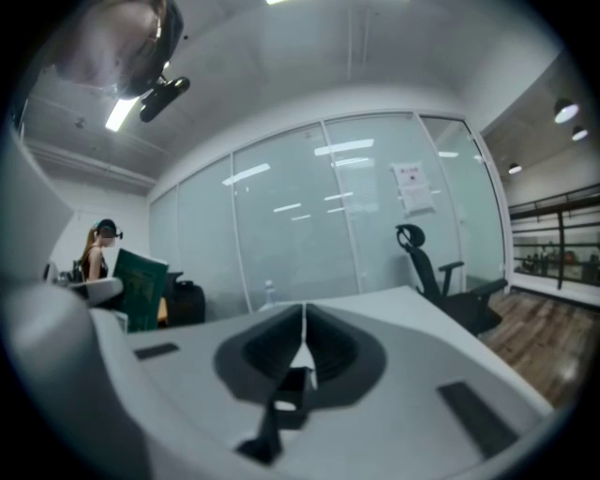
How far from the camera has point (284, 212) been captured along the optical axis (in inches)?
50.28

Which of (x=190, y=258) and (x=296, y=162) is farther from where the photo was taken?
(x=190, y=258)

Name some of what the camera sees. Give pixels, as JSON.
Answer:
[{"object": "tissue pack", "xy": [140, 290]}, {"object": "person", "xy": [98, 247]}, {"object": "glass wall", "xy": [310, 225]}]

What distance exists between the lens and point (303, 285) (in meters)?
1.21

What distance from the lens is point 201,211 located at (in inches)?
60.25

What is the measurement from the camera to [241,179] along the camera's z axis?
1407mm

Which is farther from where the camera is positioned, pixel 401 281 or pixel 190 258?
pixel 190 258

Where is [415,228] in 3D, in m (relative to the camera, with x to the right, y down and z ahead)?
(0.646, -0.055, 0.678)

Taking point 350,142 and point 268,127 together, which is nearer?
point 350,142

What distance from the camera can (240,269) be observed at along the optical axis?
1357 mm

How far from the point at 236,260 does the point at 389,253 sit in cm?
144.9

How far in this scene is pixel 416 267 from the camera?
2.989 ft

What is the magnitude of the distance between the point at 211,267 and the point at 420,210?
222.4cm

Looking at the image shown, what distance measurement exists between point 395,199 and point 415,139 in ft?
2.48

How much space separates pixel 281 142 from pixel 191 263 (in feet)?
6.04

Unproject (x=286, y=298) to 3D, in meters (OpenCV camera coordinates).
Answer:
(-0.151, 0.564, 1.240)

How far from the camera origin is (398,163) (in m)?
1.07

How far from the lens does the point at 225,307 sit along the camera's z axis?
1401 millimetres
